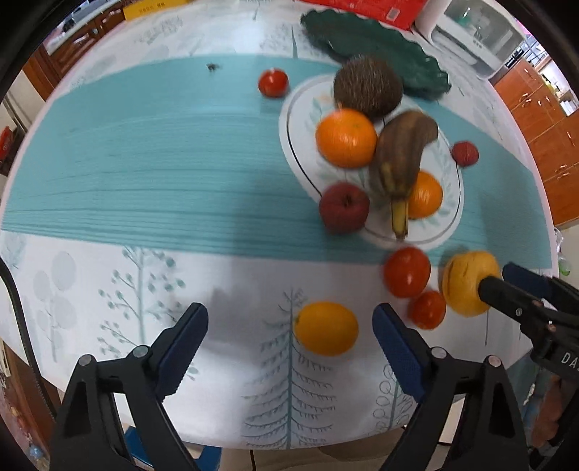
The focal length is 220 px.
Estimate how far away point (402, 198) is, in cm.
12.0
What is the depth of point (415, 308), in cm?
13.2
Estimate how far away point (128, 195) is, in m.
0.135
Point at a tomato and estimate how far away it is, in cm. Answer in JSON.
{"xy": [273, 82], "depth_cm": 15.0}
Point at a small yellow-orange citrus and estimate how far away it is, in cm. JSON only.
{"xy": [325, 328], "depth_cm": 11.0}
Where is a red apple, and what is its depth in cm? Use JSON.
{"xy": [343, 206], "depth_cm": 12.5}
